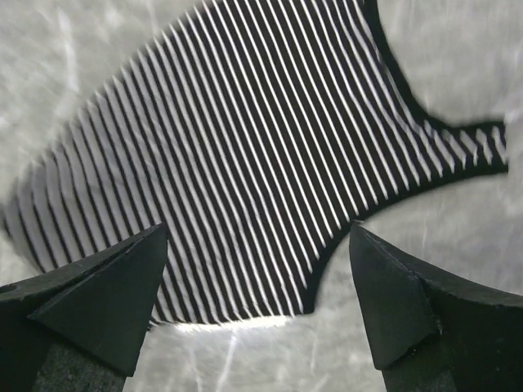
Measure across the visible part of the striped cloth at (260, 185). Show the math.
Real size ≈ 29.5 cm
Opposite edges: (154, 39), (322, 271)
Size in the image = √((322 - 154)² + (271 - 39)²) = 286 px
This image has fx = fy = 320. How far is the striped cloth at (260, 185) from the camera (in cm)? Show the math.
Depth = focal length · real size / size in the image = 320 · 29.5 / 286 = 33.0 cm
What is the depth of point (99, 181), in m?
0.343
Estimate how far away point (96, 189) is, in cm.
34.4
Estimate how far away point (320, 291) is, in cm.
28.9
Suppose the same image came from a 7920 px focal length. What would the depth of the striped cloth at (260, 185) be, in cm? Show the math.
Depth = focal length · real size / size in the image = 7920 · 29.5 / 286 = 816.9 cm
